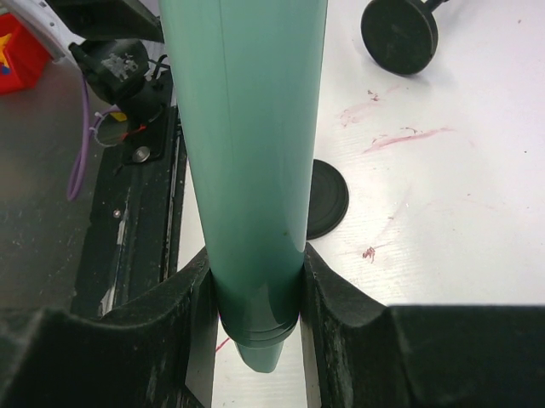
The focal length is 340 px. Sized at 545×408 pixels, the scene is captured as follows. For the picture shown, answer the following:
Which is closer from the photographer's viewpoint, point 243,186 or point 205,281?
point 243,186

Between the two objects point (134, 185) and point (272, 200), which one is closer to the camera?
point (272, 200)

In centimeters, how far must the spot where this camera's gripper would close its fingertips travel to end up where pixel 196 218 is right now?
31.5

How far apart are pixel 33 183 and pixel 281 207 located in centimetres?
62.7

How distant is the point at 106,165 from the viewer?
534 millimetres

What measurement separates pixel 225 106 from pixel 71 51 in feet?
1.559

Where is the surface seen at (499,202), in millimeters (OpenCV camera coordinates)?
(245, -3, 361)

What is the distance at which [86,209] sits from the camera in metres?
0.500

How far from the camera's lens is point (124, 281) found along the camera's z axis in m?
0.426

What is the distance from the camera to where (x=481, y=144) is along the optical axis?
39.7 cm

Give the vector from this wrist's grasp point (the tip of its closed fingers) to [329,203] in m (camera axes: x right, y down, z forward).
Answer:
(0.070, -0.022, 0.246)

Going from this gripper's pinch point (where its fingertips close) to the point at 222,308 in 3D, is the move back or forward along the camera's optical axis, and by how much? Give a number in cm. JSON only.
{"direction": "back", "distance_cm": 3.1}

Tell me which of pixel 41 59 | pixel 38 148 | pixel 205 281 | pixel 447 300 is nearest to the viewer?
pixel 205 281

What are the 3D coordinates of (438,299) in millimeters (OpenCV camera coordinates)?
(164, 94, 331)

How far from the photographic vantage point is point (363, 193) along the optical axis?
0.405 meters

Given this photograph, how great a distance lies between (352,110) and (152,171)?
307 mm

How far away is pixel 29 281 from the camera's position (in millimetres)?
462

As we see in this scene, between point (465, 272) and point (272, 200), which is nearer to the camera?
point (272, 200)

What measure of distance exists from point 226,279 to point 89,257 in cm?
43.0

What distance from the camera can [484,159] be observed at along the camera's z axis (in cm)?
38.8

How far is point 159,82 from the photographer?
0.592 metres

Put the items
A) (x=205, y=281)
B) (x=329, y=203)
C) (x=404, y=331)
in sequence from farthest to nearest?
(x=329, y=203)
(x=205, y=281)
(x=404, y=331)

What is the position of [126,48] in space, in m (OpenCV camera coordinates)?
(-0.199, -0.212, 0.444)

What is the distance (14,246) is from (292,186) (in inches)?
22.92

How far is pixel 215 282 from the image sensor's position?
11.4 centimetres

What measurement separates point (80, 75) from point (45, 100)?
0.085 meters

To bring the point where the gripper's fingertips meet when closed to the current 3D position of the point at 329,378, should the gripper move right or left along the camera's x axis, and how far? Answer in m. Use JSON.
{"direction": "right", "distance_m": 0.017}
